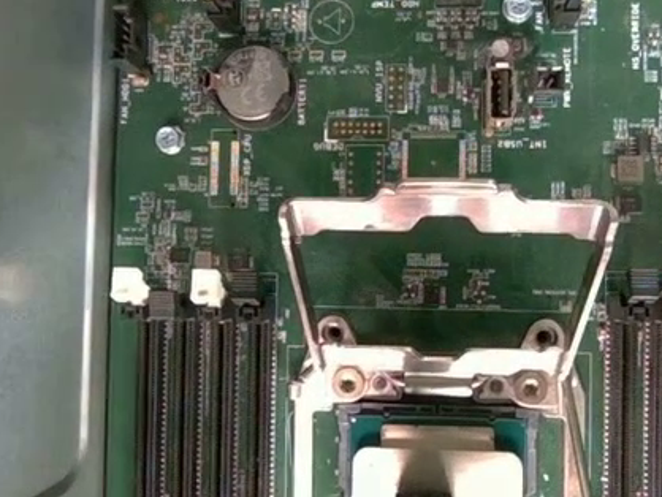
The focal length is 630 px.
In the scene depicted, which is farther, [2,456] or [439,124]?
[439,124]

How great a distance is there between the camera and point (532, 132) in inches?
6.41

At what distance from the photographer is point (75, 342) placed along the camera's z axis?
0.552ft

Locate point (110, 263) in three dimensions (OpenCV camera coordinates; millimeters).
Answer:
(-61, 4, 180)

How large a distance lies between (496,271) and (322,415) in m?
0.060

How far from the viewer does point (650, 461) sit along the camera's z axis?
0.151 meters

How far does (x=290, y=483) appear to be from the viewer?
0.549ft

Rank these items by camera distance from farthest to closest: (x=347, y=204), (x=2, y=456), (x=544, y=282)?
(x=544, y=282)
(x=2, y=456)
(x=347, y=204)

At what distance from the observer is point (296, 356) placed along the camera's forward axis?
0.555ft

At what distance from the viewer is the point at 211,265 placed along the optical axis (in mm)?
173

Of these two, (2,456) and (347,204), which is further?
(2,456)

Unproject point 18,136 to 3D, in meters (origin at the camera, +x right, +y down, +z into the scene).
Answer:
(-0.069, -0.025, 0.145)

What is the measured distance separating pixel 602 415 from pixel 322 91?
11.3 cm

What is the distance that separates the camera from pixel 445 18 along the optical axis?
0.552 feet

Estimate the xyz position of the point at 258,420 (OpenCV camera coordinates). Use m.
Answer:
(-0.019, 0.046, 0.168)

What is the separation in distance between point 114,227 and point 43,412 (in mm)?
53

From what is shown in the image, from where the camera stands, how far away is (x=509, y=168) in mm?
163

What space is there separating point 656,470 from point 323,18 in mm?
148

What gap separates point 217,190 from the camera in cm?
17.6

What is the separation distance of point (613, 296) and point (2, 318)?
0.144 meters

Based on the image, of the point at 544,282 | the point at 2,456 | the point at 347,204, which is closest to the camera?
the point at 347,204

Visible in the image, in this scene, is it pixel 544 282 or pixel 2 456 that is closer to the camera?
pixel 2 456

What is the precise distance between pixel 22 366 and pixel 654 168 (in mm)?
162
